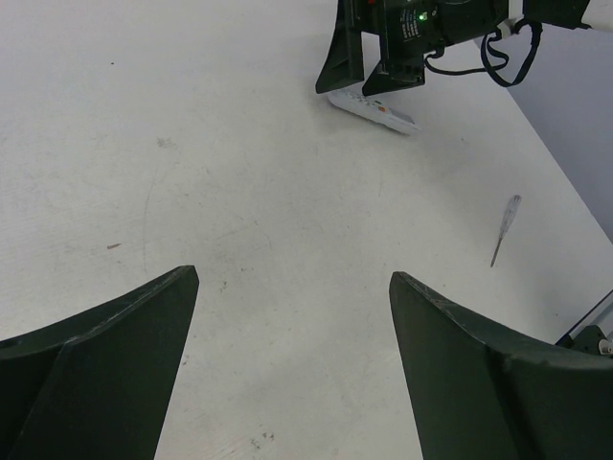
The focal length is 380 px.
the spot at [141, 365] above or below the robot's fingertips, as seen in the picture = below
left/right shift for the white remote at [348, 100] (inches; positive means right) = 2.3
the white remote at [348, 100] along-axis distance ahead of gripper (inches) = 15.0
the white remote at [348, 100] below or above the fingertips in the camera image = above
